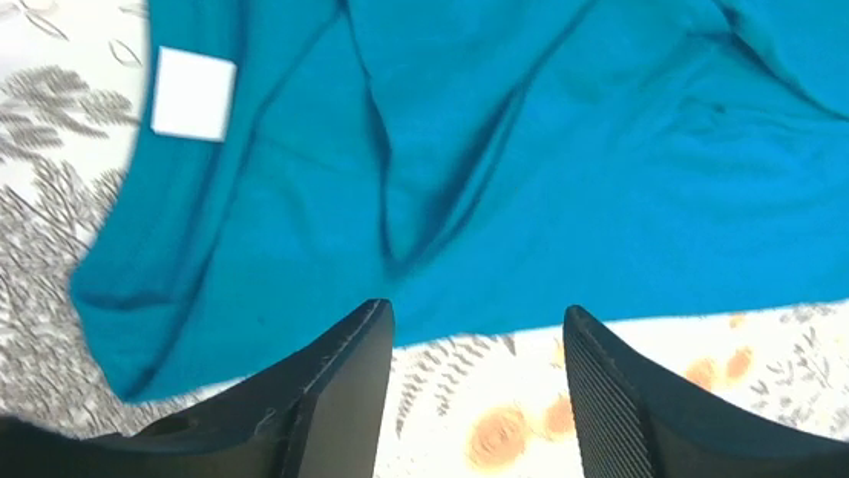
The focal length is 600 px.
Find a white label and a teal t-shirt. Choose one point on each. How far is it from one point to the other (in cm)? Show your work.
White label: at (195, 83), depth ≈ 18.7 cm
Teal t-shirt: at (532, 91), depth ≈ 25.3 cm
Offset across the image ≈ 11.2 cm
Depth offset = 25.3 − 18.7 = 6.6 cm
Distance = √(offset across the image² + depth offset²) = √(11.2² + 6.6²) = 13.0 cm
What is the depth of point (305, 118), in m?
0.210
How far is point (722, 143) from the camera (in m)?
0.324
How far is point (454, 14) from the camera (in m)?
0.228
